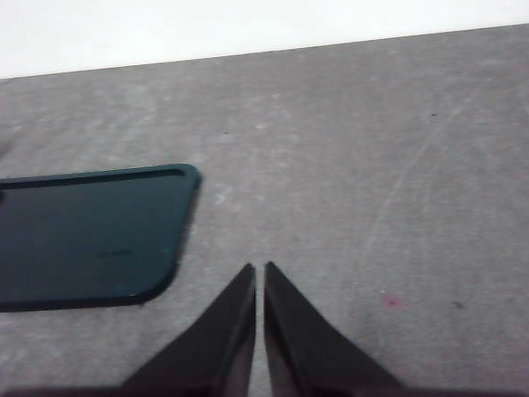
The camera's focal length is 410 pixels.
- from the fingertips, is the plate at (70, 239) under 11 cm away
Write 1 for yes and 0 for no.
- 0
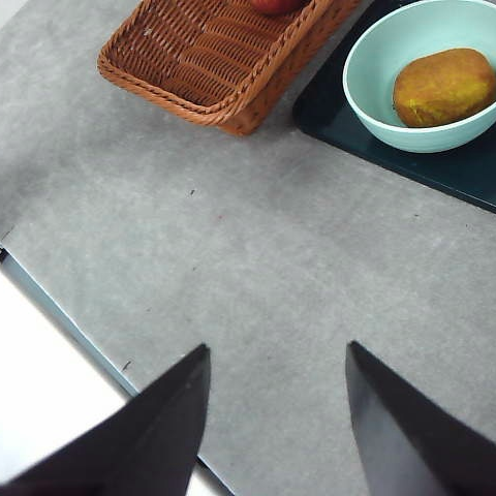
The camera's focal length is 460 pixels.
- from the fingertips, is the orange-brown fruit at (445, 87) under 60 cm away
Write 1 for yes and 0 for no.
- 1
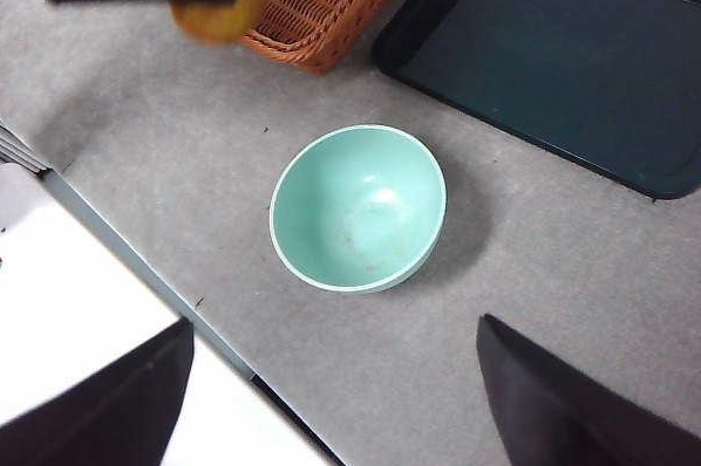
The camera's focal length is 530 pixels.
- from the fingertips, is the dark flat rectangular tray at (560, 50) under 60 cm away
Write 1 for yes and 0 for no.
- 1
